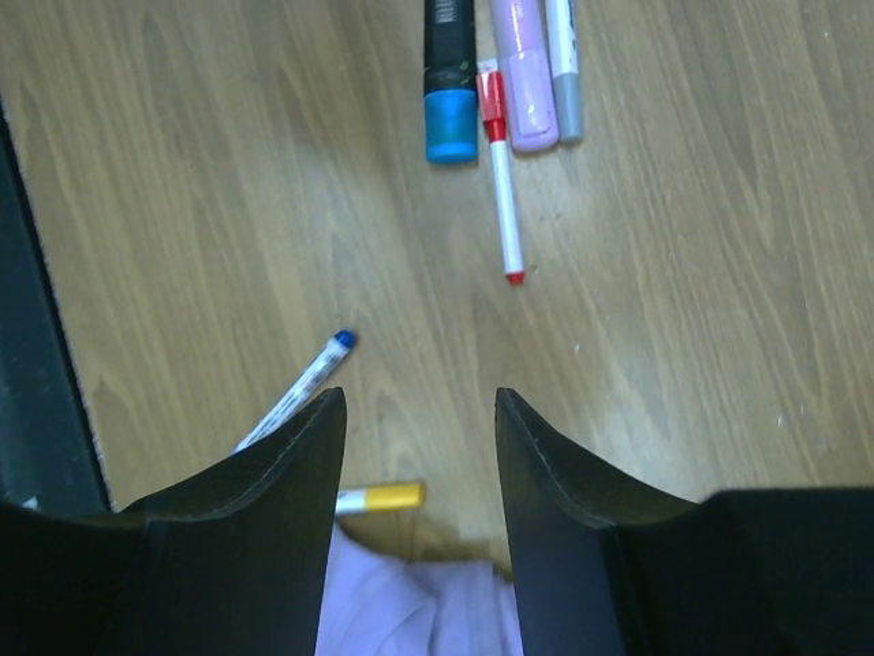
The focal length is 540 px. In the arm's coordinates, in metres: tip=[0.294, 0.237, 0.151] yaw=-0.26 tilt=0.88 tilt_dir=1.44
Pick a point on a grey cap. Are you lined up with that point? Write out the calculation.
Grey cap: at (566, 85)
Spot straight below the gripper: (471, 367)
Gap right in the image: about 0.050 m
Gap up in the image: about 0.139 m
Image right, in the arm's axes = (cos(yaw), sin(yaw)) = (cos(-0.26), sin(-0.26)) = (0.966, -0.257)
Image up, in the arm's axes = (-sin(yaw), cos(yaw)) = (0.257, 0.966)
Move = gap right * image right + gap up * image up = 0.050 * (0.966, -0.257) + 0.139 * (0.257, 0.966) = (0.084, 0.121) m
Target = tip + move = (0.294, 0.237) + (0.084, 0.121) = (0.378, 0.358) m
Distance to move = sqrt(0.084^2 + 0.121^2) = 0.147 m
Lined up (within 0.02 m)? 0.147 >= 0.02, so no
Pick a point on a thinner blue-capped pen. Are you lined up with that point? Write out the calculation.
Thinner blue-capped pen: at (337, 347)
Spot straight below the gripper: (471, 367)
Gap right in the image: about -0.069 m
Gap up in the image: about 0.012 m
Image right, in the arm's axes = (cos(yaw), sin(yaw)) = (cos(-0.26), sin(-0.26)) = (0.966, -0.257)
Image up, in the arm's axes = (-sin(yaw), cos(yaw)) = (0.257, 0.966)
Move = gap right * image right + gap up * image up = -0.069 * (0.966, -0.257) + 0.012 * (0.257, 0.966) = (-0.064, 0.029) m
Target = tip + move = (0.294, 0.237) + (-0.064, 0.029) = (0.230, 0.266) m
Distance to move = sqrt((-0.064)^2 + 0.029^2) = 0.070 m
Lined up (within 0.02 m)? 0.070 >= 0.02, so no
